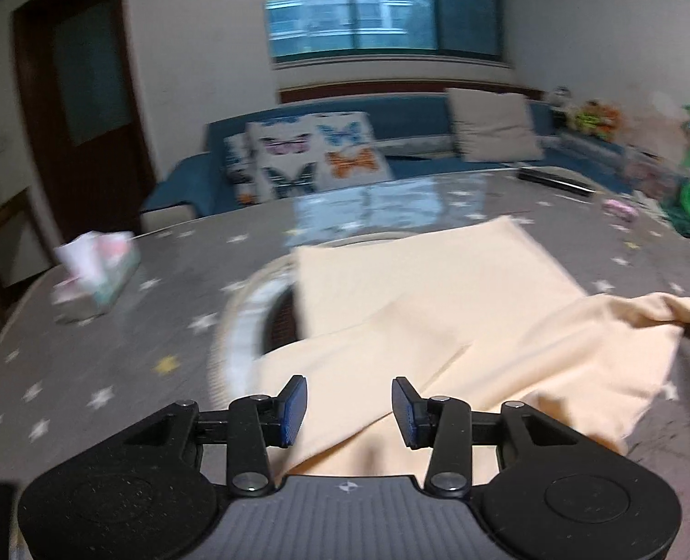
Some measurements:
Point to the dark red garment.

No dark red garment in view, so I can't say.

Does the spot at (x=519, y=99) or the spot at (x=417, y=31) sit farther from the camera? Reply in plain English.

Checking the spot at (x=519, y=99) against the spot at (x=417, y=31), the farther from the camera turns out to be the spot at (x=417, y=31).

How far away does the cream garment at (x=439, y=328) sit from the point where this was shot, in centimeters? Round it. Reply in plain English.

The cream garment at (x=439, y=328) appears at a camera distance of 28 centimeters.

Check if the spot at (x=406, y=289) is closer to camera than the spot at (x=346, y=332).

No.

